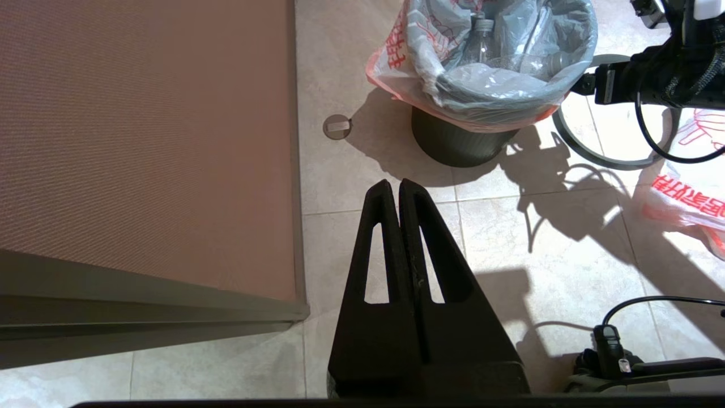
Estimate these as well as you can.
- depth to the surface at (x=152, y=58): 9.2 in
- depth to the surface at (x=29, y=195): 5.6 in
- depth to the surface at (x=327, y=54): 33.3 in
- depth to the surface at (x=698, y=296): 25.6 in
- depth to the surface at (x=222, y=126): 13.7 in
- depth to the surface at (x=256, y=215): 16.9 in
